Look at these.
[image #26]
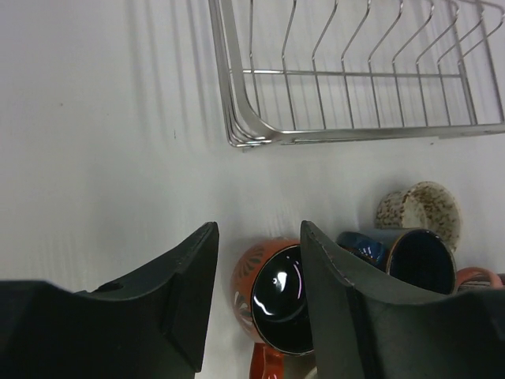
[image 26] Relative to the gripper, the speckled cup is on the right.
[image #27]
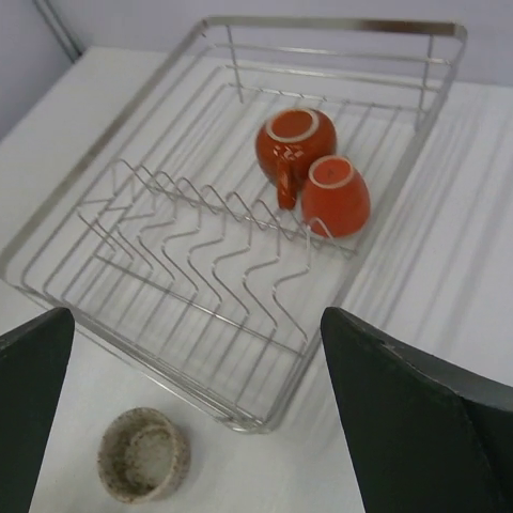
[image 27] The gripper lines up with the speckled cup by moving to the left.
